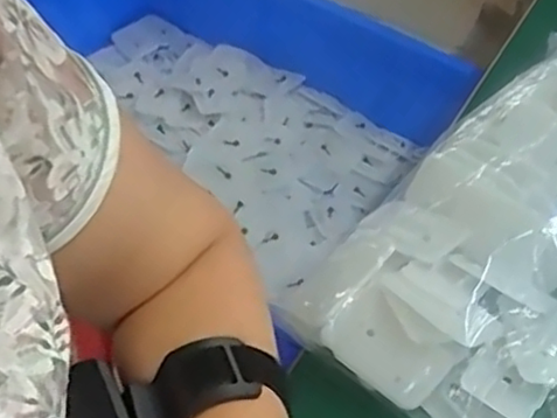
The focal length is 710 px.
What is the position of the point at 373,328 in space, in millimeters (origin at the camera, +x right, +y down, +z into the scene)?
(54, 66, 386)

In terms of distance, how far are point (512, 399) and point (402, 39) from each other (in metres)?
0.504

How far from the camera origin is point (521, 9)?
161.5cm

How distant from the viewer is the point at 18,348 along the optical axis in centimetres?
22.8

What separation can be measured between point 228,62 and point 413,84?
0.769ft

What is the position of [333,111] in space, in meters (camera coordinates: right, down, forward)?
(0.073, -0.118, 0.868)

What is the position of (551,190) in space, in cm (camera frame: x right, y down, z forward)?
(17.2, -1.2, 41.9)

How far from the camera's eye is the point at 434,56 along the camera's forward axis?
2.475 ft

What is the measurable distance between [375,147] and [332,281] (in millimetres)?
453

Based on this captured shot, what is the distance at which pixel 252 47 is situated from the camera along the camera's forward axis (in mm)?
928

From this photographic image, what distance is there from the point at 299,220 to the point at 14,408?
55.8 centimetres

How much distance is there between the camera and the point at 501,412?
0.363 metres

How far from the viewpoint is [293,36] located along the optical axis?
2.902ft

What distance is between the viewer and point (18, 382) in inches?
8.91

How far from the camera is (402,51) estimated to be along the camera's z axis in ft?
2.580

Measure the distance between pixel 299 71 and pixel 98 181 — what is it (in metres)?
0.643

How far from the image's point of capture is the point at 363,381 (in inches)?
14.80

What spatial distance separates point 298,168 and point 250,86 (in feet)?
0.426
